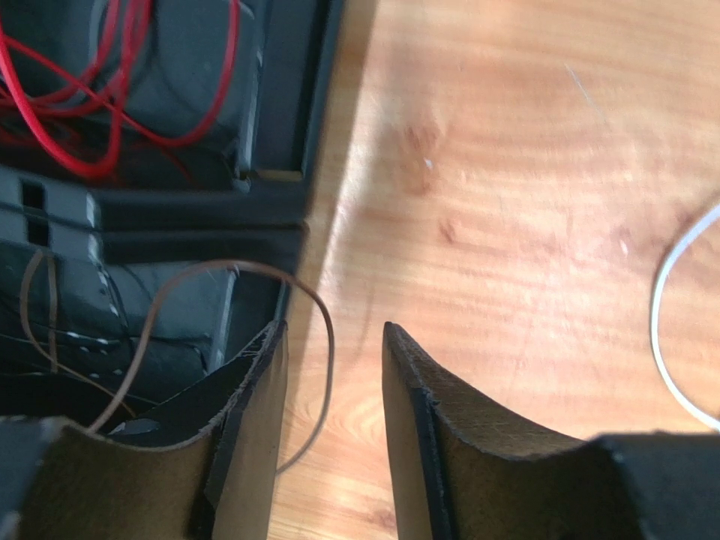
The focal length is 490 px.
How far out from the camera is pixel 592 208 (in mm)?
172

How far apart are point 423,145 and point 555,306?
78 mm

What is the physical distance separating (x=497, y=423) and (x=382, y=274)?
4.62 inches

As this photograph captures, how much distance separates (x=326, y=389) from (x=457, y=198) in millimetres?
98

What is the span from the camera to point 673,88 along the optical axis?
15.7 centimetres

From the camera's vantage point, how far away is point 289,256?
0.16m

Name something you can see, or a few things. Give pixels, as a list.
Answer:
- thin brown cable (234, 266)

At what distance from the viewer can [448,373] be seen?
0.339 ft

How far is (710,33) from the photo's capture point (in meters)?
0.15

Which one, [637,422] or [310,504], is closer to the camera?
[637,422]

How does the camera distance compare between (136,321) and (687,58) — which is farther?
(136,321)

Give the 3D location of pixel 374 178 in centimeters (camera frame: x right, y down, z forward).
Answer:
(0.5, -3.3, 17.9)

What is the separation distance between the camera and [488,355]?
0.20 m

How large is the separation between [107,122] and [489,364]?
0.17 meters

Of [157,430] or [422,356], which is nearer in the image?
[157,430]

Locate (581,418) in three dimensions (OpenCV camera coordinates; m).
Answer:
(0.089, 0.059, 0.198)

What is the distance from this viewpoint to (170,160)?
154 mm

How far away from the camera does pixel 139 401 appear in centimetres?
22.3
